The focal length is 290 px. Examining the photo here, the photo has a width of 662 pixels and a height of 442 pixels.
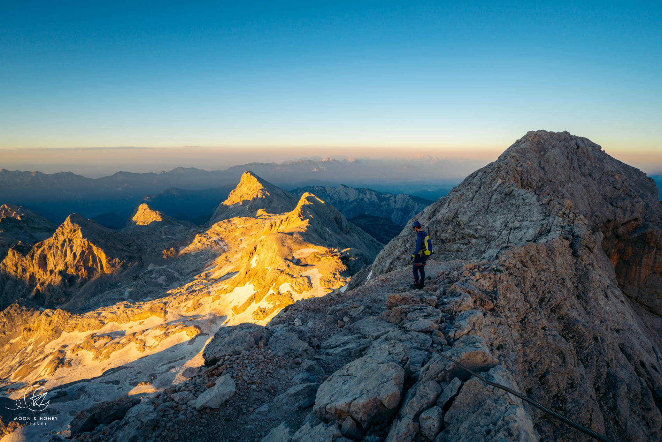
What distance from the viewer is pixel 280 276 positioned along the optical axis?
42.7 meters

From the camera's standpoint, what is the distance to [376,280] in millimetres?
14875

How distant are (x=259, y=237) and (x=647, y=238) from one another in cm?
6732

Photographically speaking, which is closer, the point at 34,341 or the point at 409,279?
the point at 409,279

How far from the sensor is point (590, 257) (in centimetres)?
1121

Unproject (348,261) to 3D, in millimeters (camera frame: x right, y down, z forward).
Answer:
(2822, 6481, 46688)

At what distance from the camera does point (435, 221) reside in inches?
727

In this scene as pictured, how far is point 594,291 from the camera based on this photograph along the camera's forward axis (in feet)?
33.8

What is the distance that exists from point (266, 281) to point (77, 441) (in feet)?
124

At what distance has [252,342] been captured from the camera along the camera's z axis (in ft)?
29.8

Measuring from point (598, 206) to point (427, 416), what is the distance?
18178 millimetres

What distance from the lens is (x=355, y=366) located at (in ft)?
20.4

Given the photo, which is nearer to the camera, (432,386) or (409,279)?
(432,386)

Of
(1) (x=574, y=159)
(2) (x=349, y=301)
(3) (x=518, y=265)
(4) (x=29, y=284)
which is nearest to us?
(3) (x=518, y=265)

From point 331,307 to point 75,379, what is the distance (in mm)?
37744

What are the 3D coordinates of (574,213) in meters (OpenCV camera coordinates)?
(10.25, -0.32, 12.24)

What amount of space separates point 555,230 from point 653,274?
10.1 metres

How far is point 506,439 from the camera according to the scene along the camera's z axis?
3.82 m

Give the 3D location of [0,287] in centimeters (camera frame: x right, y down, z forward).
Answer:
(-7604, 1525, 6706)

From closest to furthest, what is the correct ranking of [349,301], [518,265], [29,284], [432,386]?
[432,386] < [518,265] < [349,301] < [29,284]

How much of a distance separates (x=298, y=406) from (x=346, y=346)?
2.49 meters

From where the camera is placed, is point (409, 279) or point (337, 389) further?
point (409, 279)

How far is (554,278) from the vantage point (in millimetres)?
10125
